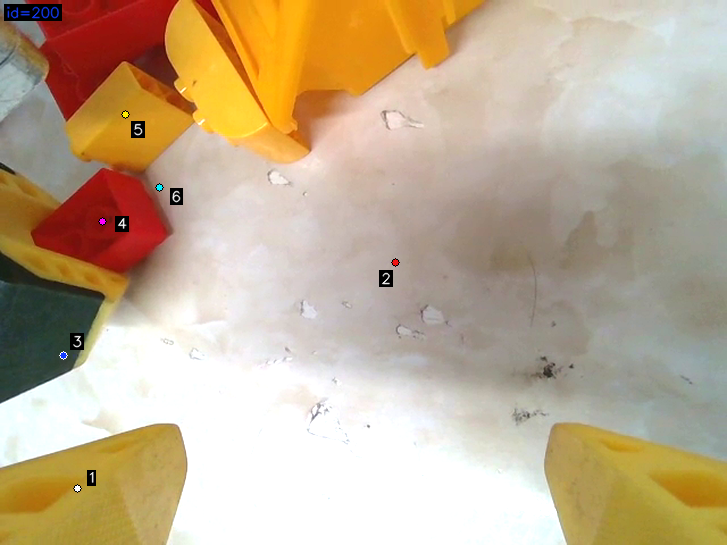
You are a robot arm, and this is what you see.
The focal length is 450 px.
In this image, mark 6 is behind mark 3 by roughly 1.4 in.
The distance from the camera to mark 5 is 6.7 in.
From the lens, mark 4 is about 7.0 in away.
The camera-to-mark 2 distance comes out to 6.4 in.
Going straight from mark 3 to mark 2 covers 5.0 in.
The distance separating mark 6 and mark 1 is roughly 6.3 in.
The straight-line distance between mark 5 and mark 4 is 1.7 in.
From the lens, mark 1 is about 2.6 in away.
